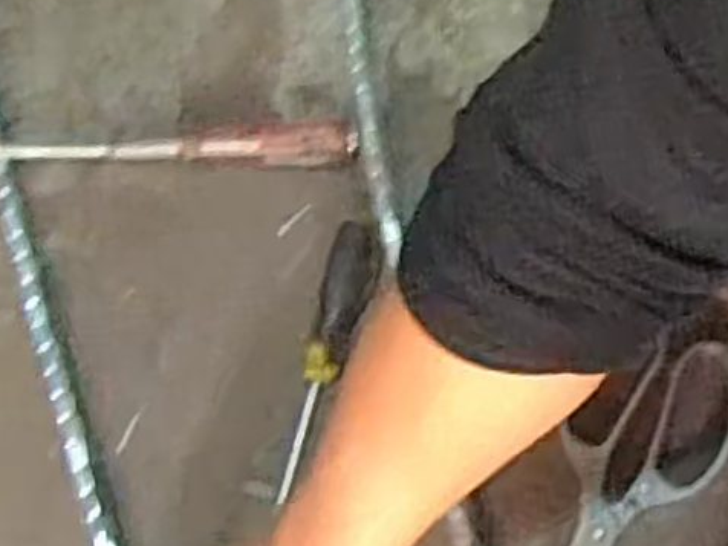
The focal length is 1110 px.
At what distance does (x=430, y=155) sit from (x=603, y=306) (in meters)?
0.348

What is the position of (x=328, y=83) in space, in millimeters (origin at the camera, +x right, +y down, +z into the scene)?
(-22, -119, 694)

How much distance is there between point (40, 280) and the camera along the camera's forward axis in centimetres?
66.0

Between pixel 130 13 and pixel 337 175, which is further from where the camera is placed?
pixel 130 13

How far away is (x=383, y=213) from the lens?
655 millimetres

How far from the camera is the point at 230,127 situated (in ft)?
2.241

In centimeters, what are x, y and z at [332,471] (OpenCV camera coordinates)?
(-1.3, 8.1, 45.2)

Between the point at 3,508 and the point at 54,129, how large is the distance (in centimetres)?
23.3

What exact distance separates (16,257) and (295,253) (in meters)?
0.167

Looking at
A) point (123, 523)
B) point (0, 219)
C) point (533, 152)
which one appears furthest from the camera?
point (0, 219)

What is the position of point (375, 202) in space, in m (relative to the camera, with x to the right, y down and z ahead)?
(0.007, -0.042, 0.657)

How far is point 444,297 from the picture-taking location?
348 millimetres

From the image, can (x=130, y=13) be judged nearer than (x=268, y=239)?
No

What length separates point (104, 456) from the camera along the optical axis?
0.625m

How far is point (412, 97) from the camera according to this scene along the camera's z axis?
2.258ft

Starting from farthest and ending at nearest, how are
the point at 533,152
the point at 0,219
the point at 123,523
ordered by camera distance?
the point at 0,219 > the point at 123,523 > the point at 533,152

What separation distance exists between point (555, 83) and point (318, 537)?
23.7cm

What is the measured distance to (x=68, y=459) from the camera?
61.5cm

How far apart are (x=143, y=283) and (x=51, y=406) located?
0.088 m

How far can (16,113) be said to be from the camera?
70.3 centimetres

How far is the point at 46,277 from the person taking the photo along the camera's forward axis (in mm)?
664

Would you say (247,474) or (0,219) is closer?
(247,474)

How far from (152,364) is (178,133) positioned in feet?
0.474
